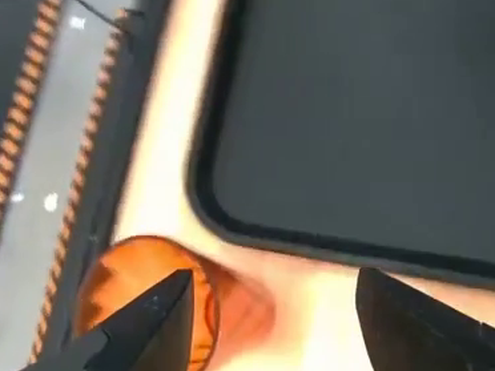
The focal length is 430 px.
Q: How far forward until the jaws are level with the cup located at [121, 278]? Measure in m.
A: 0.127 m
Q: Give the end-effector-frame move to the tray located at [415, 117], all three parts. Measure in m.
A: right by 0.129 m, up by 0.009 m, forward by 0.264 m
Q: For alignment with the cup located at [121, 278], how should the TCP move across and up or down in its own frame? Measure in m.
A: left by 0.083 m, down by 0.066 m
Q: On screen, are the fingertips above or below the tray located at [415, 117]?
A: below
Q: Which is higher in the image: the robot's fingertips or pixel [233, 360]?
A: the robot's fingertips
